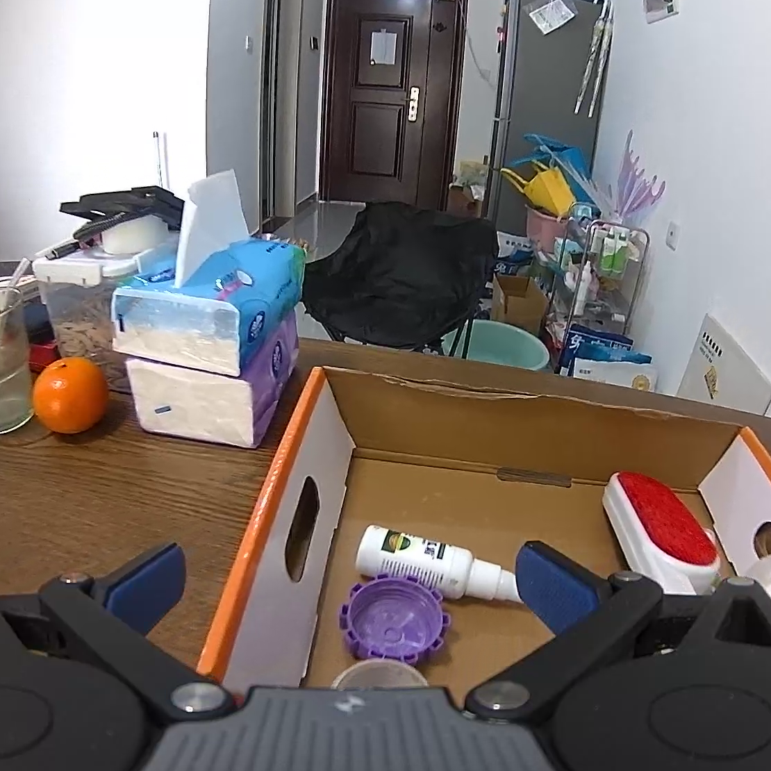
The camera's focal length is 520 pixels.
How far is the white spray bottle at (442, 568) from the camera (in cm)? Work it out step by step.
Physical size: about 2.5 cm
Endpoints: (436, 590), (449, 544)
Size in pixels = sqrt((449 - 436)^2 + (590 - 544)^2) = 48 px
Distance = focal length * physical size / size in pixels = 520 * 2.5 / 48 = 27.1 cm
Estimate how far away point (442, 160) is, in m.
4.057
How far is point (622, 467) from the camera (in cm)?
35.0
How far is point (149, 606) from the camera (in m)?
0.114
